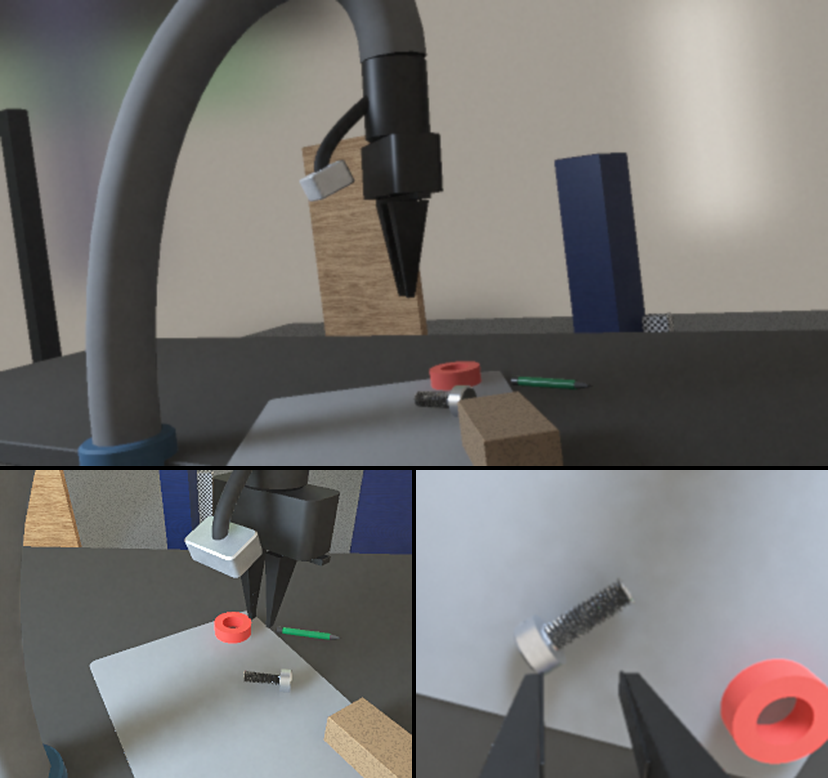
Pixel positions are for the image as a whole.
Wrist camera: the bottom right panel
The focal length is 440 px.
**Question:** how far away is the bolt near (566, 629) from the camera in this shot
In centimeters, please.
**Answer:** 22 centimeters

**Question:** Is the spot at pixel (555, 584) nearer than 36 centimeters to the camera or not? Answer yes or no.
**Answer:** yes

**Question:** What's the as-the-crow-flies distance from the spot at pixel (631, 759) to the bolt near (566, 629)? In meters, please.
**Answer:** 0.11 meters

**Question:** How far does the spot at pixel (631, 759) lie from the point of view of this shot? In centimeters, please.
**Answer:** 29 centimeters

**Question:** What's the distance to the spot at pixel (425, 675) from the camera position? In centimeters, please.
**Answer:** 24 centimeters

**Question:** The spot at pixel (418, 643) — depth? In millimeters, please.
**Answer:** 233 millimeters

